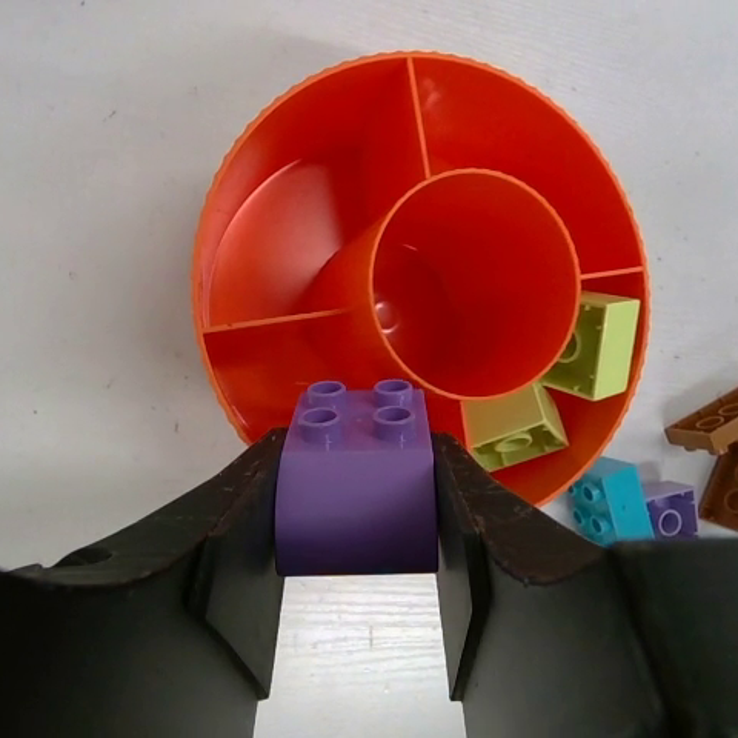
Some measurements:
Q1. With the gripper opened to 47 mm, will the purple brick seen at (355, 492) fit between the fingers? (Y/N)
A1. Y

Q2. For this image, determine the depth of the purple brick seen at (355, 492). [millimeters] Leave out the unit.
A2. 119

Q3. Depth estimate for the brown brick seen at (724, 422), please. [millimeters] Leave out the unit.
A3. 302

